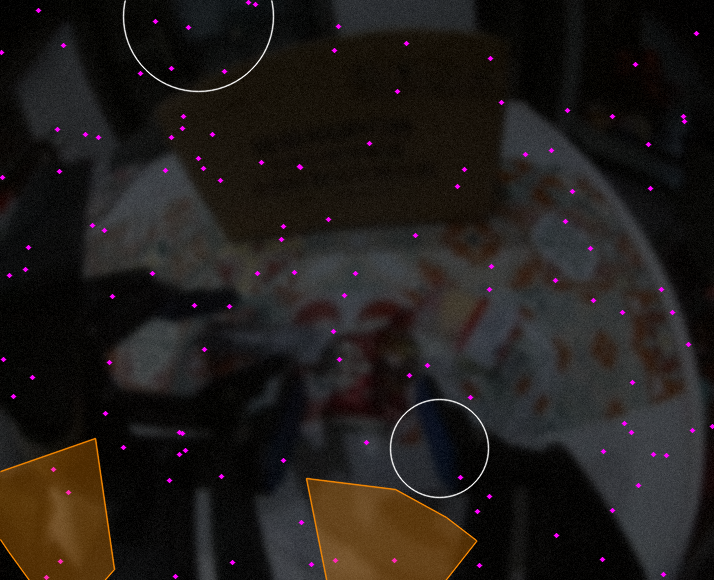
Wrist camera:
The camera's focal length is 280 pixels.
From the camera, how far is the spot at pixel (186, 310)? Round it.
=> Close to 14 cm.
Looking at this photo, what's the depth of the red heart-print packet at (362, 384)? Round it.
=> Around 14 cm.
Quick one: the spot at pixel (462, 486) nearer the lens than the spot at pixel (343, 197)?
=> Yes
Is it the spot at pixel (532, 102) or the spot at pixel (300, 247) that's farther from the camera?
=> The spot at pixel (532, 102) sits farther back.
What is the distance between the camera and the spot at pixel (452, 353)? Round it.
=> The camera is 15 cm from the spot at pixel (452, 353).
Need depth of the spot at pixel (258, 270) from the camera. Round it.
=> I'd estimate 22 cm.
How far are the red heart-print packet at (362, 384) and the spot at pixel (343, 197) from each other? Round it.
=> My estimate is 13 cm.
